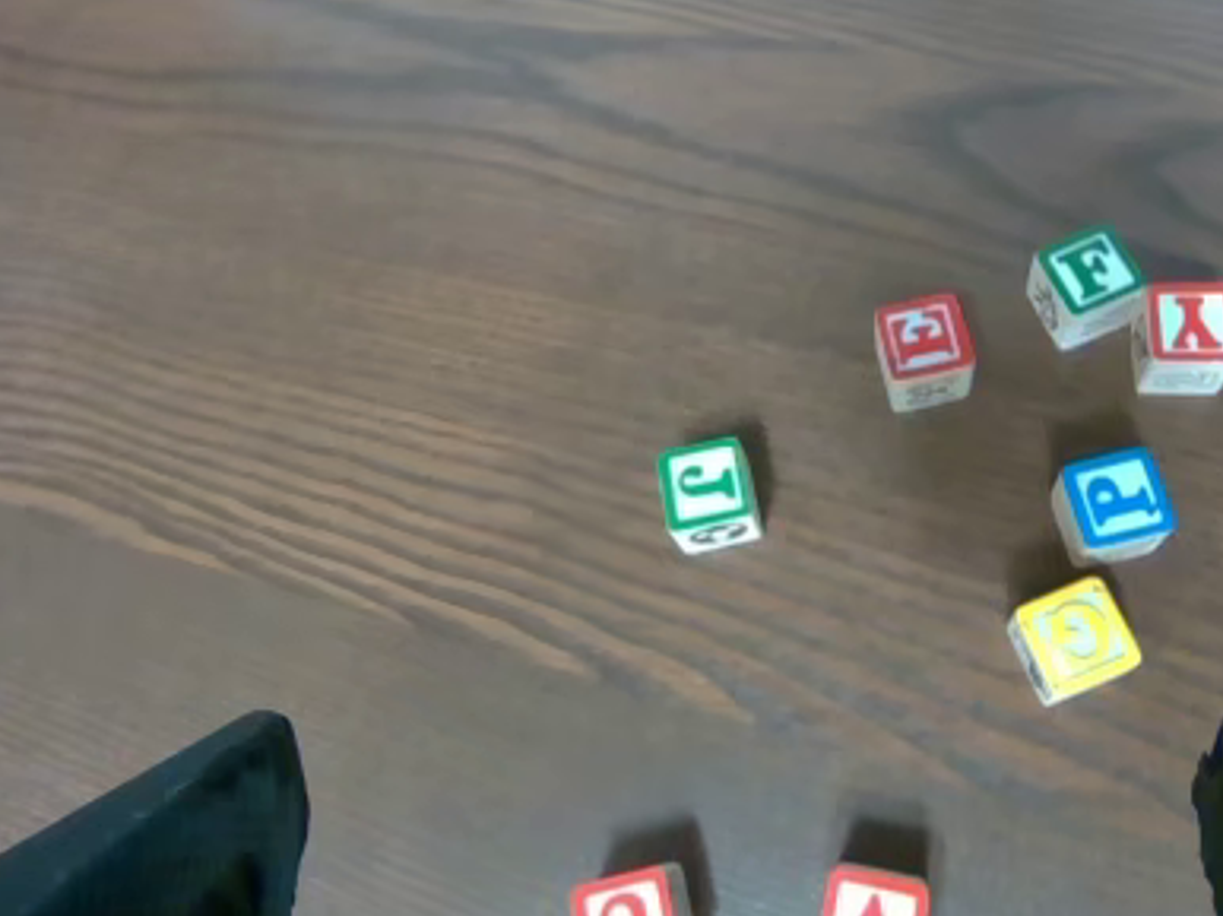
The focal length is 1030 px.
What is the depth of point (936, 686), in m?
0.354
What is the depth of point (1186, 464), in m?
0.370
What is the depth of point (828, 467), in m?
0.388
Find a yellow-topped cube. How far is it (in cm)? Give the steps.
Position in the image: (1069, 632)
Edge pixels: (1025, 661), (1120, 618)
Span in the image = √((1120 − 1025)² + (661 − 618)²) = 104 px
Actual span ≈ 3.3 cm
Depth = focal length × actual span ÷ span in the image = 1030 × 3.3 ÷ 104 = 32.7 cm
